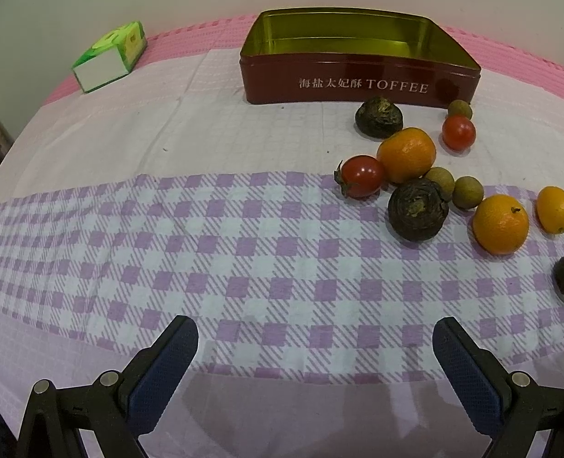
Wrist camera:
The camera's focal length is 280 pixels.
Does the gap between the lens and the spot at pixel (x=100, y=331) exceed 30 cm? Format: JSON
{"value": false}
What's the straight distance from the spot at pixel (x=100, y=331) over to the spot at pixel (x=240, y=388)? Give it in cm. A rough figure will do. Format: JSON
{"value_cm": 10}
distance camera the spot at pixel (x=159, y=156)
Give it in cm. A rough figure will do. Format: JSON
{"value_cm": 23}
